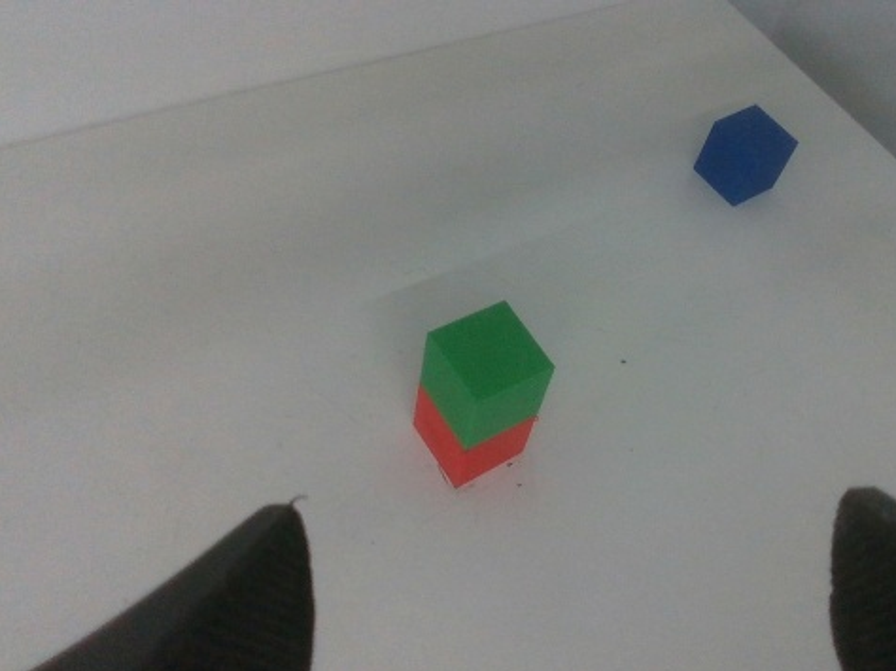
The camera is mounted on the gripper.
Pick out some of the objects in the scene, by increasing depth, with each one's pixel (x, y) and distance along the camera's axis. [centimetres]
green cube: [484, 371]; 44.1 cm
blue cube: [745, 152]; 66.9 cm

